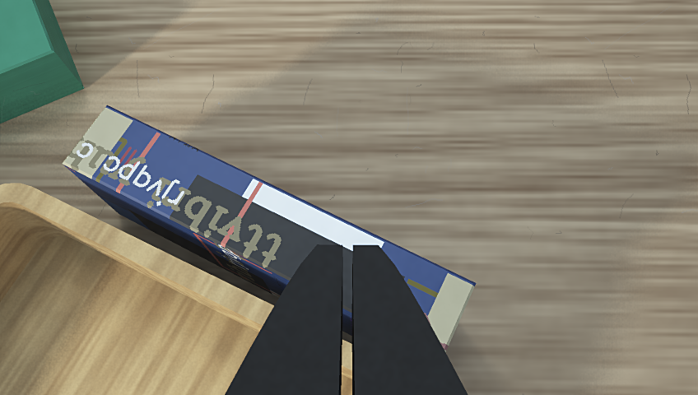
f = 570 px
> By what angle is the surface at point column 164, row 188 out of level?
0°
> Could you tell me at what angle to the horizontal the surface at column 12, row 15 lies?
0°
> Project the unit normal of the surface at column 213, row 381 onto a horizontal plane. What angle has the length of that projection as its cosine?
90°
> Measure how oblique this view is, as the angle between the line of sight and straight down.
22°
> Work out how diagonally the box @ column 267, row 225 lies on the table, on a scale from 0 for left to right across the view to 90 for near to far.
27°
